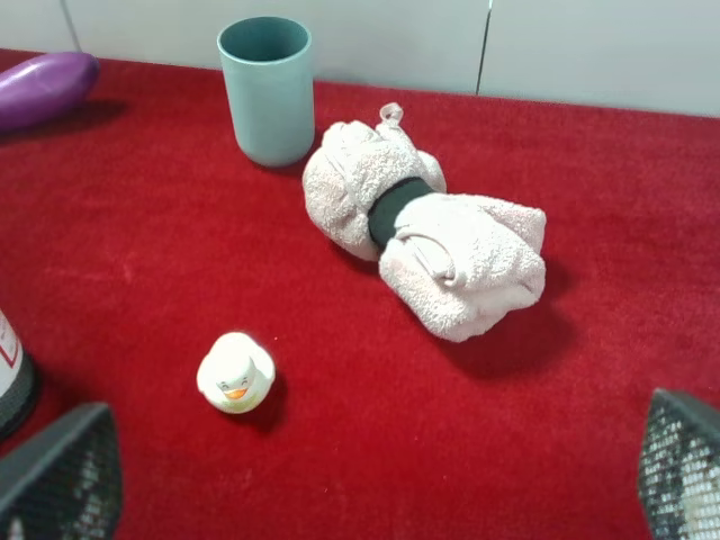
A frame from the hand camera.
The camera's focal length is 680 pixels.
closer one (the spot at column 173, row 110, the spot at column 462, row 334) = spot at column 462, row 334
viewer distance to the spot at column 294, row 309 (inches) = 18.8
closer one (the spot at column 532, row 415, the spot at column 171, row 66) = spot at column 532, row 415
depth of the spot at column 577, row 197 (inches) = 21.9
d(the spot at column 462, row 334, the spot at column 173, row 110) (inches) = 14.2
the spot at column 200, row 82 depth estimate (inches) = 26.0
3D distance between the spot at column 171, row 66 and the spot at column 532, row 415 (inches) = 19.1
